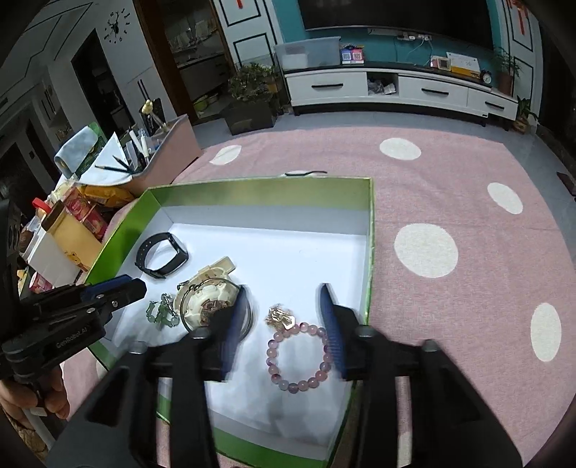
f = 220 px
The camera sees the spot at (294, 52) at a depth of 1199 mm.
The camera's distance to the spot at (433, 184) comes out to 246 mm.
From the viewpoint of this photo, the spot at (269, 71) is 1447 mm away.
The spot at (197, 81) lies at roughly 2389 mm from the camera.
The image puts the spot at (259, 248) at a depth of 240 mm.
